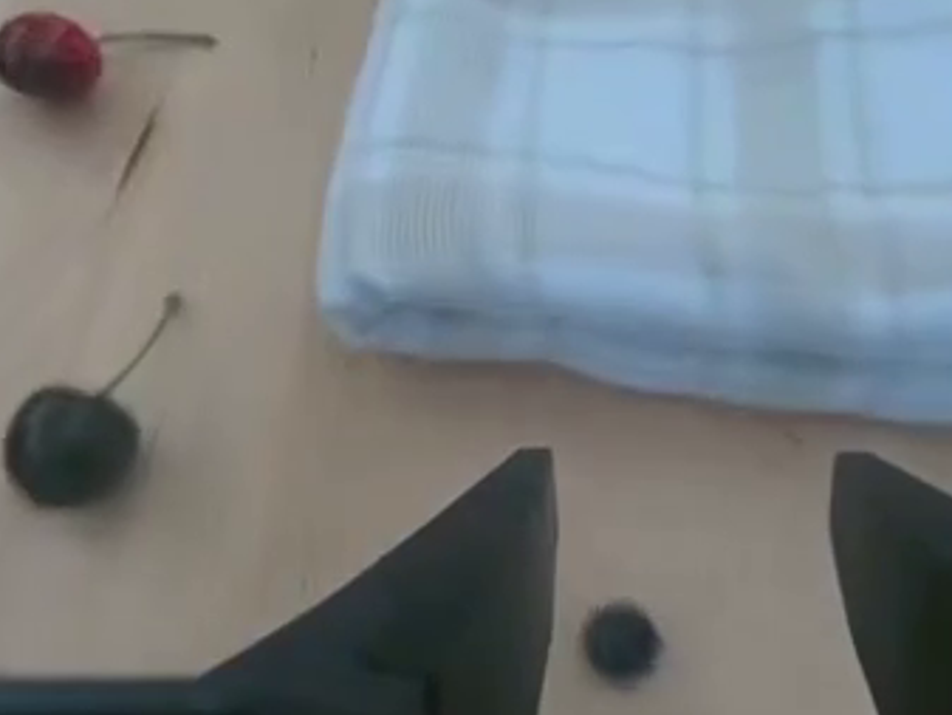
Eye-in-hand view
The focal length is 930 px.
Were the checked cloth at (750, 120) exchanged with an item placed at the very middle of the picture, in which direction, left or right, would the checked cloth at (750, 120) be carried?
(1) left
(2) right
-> 1
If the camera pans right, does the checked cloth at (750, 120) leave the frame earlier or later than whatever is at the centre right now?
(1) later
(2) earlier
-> 1
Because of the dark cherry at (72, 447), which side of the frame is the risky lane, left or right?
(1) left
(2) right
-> 1
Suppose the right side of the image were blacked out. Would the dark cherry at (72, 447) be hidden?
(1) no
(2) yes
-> 1
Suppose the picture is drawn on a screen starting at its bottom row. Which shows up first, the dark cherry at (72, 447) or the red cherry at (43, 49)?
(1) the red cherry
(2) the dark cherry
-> 2
